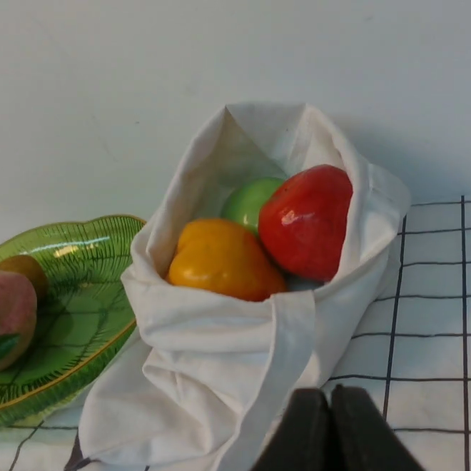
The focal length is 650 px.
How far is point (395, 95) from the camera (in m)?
0.52
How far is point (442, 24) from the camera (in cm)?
47.6
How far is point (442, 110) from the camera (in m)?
0.52
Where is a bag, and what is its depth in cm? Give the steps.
Pixel: (188, 397)
Edges: (142, 464), (339, 130)
Span in pixels = √((339 − 142)² + (464 − 130)²) = 388 px
Actual span ≈ 25.8 cm
Depth = focal length × actual span ÷ span in pixels = 650 × 25.8 ÷ 388 = 43.2 cm
